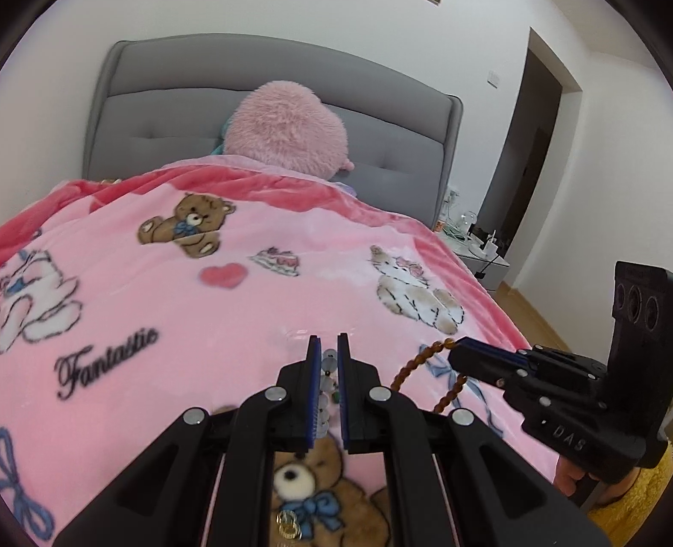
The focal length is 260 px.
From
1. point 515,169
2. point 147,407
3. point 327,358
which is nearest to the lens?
point 327,358

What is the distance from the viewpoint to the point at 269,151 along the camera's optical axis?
2.278 ft

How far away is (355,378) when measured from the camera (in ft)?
0.281

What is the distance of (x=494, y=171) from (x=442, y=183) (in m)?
0.555

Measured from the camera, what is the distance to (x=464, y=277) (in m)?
0.667

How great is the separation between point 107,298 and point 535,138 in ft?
15.761

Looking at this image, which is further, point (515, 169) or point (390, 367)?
point (515, 169)

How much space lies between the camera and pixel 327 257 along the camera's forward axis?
55.2 centimetres

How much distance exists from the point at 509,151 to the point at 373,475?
13.745 ft

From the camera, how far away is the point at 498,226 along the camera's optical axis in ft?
11.656

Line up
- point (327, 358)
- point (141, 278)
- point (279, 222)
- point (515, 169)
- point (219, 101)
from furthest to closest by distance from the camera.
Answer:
1. point (515, 169)
2. point (219, 101)
3. point (279, 222)
4. point (141, 278)
5. point (327, 358)

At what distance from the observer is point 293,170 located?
0.759 meters

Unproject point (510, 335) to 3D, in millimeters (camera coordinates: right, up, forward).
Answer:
(423, -146, 521)

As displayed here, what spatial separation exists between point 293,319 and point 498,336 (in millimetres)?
450

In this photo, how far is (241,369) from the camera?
0.282 metres

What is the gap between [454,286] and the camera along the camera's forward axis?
0.615 metres

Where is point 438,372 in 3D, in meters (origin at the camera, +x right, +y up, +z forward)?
(0.156, -0.149, 0.360)

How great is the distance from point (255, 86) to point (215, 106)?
0.160 m

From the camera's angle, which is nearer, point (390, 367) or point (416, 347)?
point (390, 367)

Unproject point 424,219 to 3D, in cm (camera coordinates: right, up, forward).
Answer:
(38.3, 23.8, 108.3)

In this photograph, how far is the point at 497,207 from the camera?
11.180 ft

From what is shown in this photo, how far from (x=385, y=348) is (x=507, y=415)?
0.240 meters

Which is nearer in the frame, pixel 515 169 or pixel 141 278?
pixel 141 278
